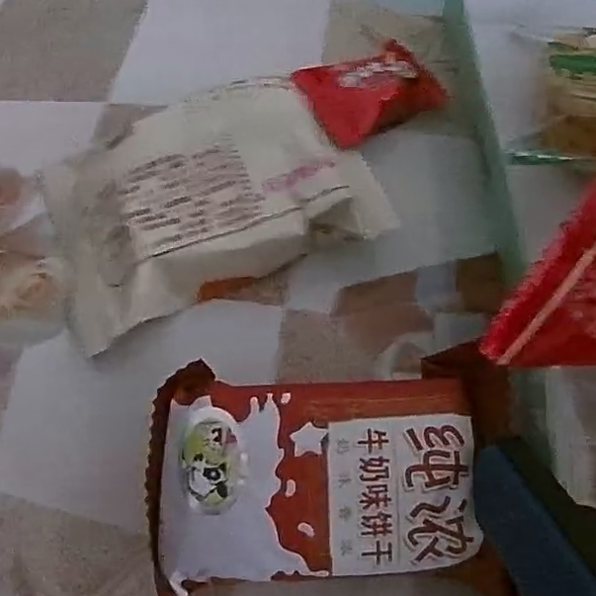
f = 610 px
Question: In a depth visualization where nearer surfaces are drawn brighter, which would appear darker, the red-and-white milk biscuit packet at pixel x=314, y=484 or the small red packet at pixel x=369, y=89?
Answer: The small red packet

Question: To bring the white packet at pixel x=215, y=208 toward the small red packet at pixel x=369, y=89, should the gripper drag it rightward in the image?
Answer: Yes

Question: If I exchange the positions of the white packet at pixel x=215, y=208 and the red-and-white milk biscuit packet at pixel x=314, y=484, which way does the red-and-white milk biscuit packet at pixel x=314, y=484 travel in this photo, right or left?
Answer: Left

